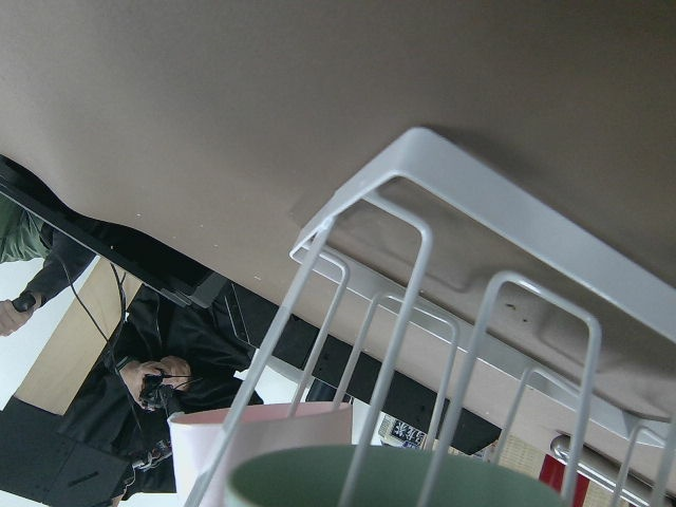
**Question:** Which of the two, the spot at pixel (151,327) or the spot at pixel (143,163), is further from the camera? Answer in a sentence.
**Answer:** The spot at pixel (151,327) is deeper.

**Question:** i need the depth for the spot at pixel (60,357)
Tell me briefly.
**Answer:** Maybe 93.6 centimetres.

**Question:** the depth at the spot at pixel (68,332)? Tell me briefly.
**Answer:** 94.1 centimetres from the camera.

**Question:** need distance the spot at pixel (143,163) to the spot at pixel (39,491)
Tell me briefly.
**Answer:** 92.5 centimetres or so.

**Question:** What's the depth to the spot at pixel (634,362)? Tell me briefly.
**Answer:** Estimated at 21.0 centimetres.

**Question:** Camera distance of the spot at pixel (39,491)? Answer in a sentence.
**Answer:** It's 90.1 centimetres away.

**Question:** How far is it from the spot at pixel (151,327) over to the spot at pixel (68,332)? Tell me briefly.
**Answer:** 40.9 centimetres or so.

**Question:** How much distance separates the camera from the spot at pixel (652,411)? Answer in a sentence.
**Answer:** The camera is 26.1 centimetres from the spot at pixel (652,411).

